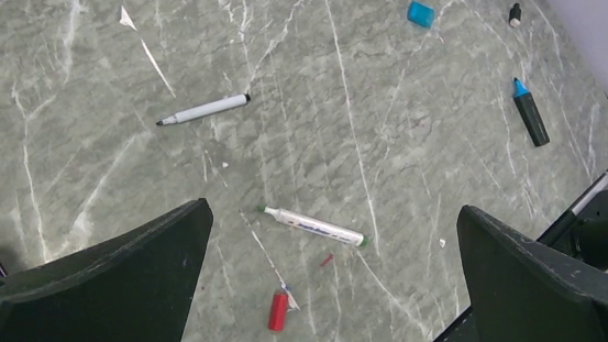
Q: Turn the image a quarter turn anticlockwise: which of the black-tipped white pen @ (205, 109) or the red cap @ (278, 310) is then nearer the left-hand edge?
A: The black-tipped white pen
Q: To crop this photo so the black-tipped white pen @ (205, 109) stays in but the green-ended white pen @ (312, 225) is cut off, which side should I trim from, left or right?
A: Right
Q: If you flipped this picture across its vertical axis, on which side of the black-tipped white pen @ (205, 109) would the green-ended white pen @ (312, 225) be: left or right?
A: Left
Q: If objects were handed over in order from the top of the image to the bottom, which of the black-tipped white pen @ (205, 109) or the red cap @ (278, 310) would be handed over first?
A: The black-tipped white pen
